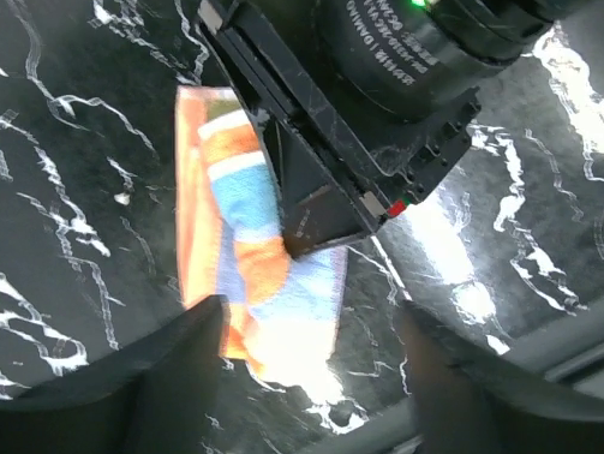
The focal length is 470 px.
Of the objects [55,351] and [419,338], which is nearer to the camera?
[419,338]

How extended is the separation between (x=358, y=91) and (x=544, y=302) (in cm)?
19.5

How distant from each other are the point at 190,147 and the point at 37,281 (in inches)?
5.17

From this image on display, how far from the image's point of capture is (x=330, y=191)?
0.626 feet

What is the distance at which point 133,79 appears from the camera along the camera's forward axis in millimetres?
260

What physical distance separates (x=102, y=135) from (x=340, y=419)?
0.730 feet

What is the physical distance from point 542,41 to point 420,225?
11.4 centimetres

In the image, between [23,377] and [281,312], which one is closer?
[281,312]

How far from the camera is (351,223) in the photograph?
19.2 cm

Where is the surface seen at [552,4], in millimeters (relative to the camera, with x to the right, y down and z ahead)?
(61, -54, 114)

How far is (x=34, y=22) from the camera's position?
257 mm

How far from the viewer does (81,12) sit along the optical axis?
10.03 inches

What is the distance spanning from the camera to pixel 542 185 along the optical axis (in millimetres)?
257

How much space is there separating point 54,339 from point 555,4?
307mm

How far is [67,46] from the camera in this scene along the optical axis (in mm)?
258

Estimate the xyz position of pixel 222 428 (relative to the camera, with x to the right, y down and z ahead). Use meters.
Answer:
(-0.052, 0.131, 0.299)

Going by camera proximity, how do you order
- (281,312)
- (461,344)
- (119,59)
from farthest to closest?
(119,59) → (281,312) → (461,344)

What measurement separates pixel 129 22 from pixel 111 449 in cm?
24.3

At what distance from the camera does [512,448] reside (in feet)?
0.201

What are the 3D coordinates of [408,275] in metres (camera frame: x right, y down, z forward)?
(0.063, 0.029, 0.272)

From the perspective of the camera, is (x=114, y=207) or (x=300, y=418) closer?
(x=114, y=207)

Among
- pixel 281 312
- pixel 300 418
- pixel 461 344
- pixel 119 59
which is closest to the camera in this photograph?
pixel 461 344

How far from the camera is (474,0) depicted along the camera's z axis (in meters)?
0.115
